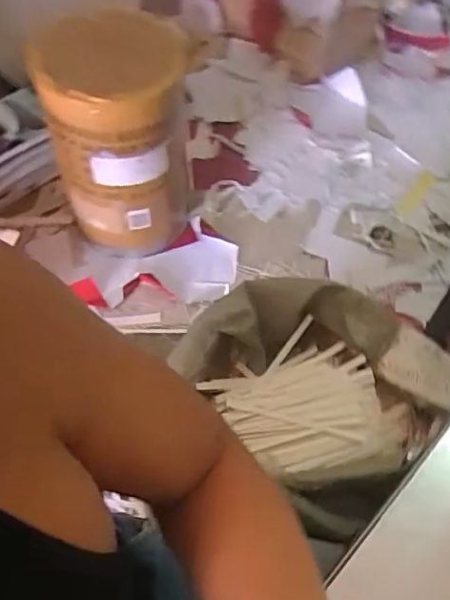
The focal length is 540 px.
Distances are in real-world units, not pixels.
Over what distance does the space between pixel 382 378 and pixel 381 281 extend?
2.557 feet

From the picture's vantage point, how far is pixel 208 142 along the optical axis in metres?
1.858

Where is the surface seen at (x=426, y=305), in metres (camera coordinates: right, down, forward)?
(0.599, 0.018, 1.582)

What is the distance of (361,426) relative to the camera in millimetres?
798

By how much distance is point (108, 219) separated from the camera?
1481 mm

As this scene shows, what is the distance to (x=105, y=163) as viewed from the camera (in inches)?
51.84

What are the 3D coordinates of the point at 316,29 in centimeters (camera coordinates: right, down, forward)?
(31.5, -91.7, 192.9)

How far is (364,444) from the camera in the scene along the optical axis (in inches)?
30.89

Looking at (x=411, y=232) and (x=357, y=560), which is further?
(x=411, y=232)

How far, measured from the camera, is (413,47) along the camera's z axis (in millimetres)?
2092

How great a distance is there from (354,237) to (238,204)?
37.1cm

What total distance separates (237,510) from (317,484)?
38.9 centimetres

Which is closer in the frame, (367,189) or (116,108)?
(116,108)

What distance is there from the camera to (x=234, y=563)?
35.0cm

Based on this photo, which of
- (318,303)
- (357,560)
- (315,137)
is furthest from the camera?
(315,137)

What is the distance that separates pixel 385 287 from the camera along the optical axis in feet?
5.038

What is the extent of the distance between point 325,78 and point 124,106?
0.999m

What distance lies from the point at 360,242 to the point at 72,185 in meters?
0.843

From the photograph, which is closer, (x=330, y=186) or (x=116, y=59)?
(x=116, y=59)

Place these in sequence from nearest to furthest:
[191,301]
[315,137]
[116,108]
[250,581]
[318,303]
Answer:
[250,581], [318,303], [116,108], [191,301], [315,137]

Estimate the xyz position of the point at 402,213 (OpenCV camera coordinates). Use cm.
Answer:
(57.8, -27.8, 176.0)

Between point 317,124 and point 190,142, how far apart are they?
0.449m

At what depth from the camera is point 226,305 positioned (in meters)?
0.867
